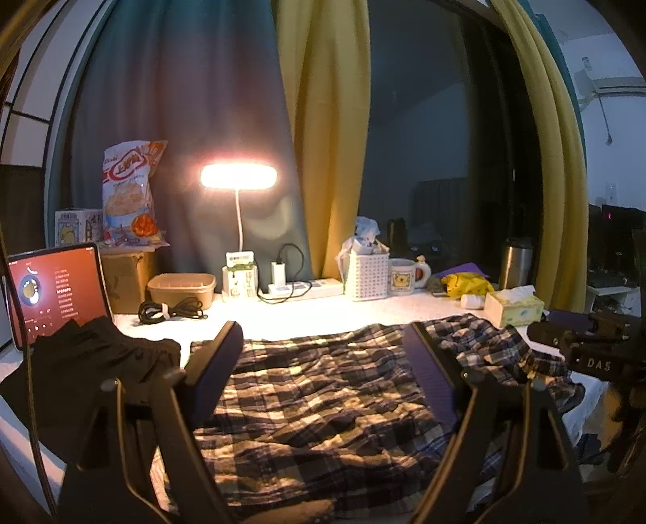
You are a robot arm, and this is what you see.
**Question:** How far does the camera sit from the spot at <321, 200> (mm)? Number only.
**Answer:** 614

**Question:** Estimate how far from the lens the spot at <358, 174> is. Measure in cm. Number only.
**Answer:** 58.9

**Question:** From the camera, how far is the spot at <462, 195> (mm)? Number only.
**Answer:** 1004

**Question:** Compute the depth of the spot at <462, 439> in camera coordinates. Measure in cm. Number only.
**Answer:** 4.4

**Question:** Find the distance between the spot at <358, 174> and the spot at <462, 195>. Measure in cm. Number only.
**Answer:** 71.4

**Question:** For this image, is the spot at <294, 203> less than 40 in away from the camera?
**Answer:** yes

